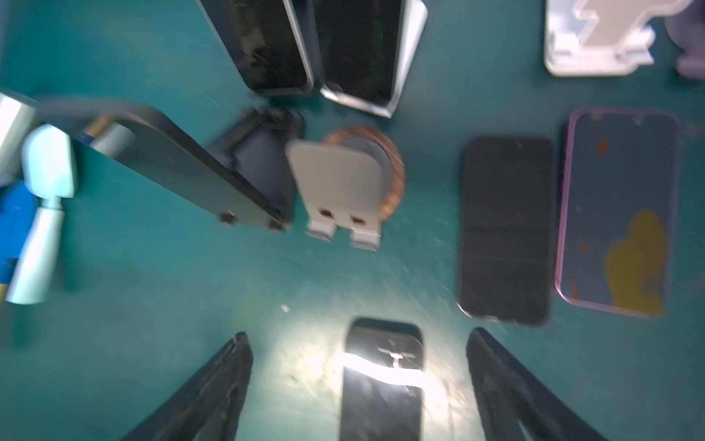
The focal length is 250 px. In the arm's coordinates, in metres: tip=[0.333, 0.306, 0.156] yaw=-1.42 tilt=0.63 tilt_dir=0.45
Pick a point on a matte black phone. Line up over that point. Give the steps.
Matte black phone: pixel (255, 26)
Where the gripper would land: (382, 281)
Error right in the picture: about -0.089 m
Error up in the picture: about 0.195 m
Picture right, in the arm's axes = (cos(yaw), sin(yaw)) = (cos(-1.42), sin(-1.42)) = (0.150, -0.989)
Picture up, in the arm's axes = (-sin(yaw), cos(yaw)) = (0.989, 0.150)
Move = error right * picture right + error up * picture up = -0.089 * (0.150, -0.989) + 0.195 * (0.989, 0.150) = (0.180, 0.117) m
Target = tip + move = (0.333, 0.306) + (0.180, 0.117) = (0.513, 0.423) m
Distance to move = sqrt(0.180^2 + 0.117^2) = 0.215 m
Lined up before moving (within 0.02 m)? 0.215 >= 0.02, so no
